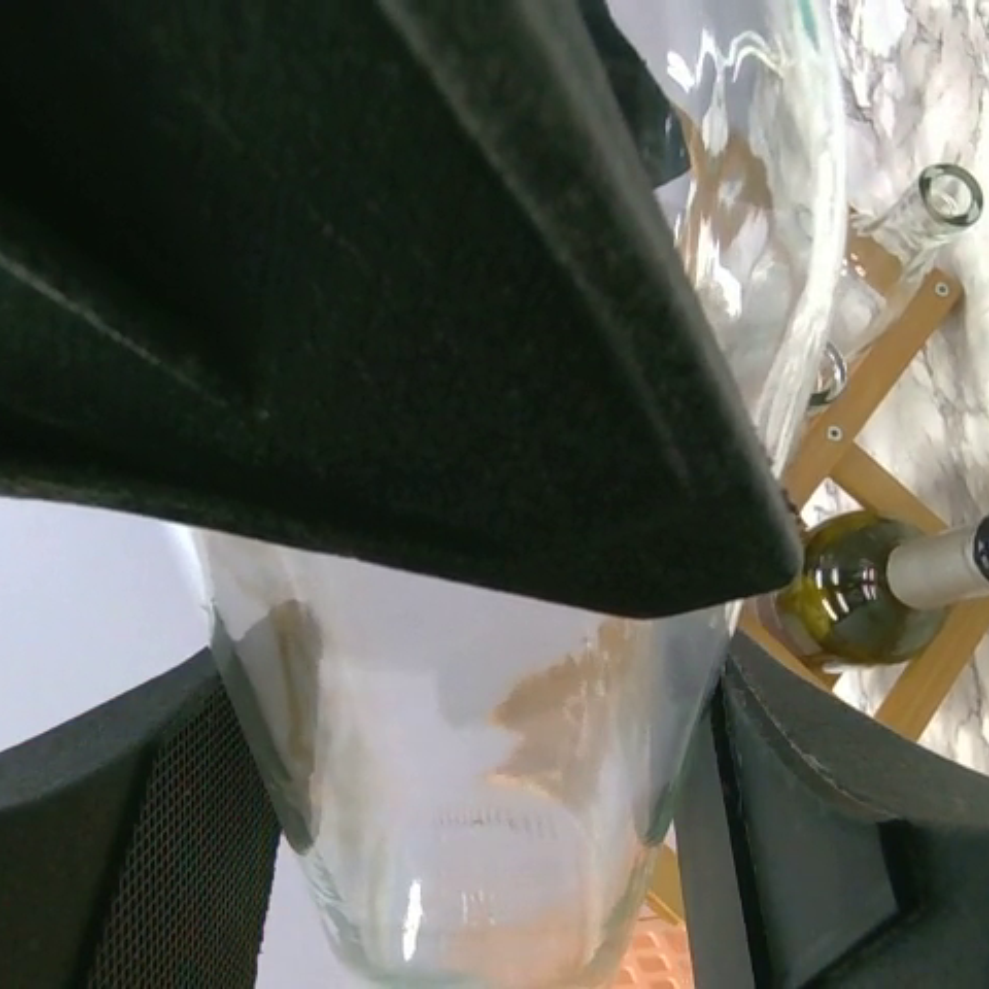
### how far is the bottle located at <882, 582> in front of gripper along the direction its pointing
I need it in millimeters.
140 millimeters

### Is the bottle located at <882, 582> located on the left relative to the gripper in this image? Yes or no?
No

